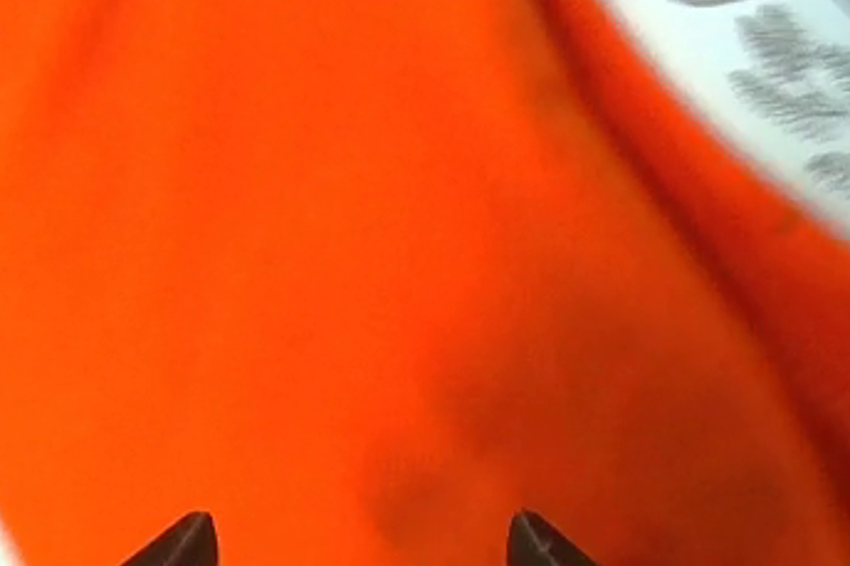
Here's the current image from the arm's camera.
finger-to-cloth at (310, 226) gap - 3 inches
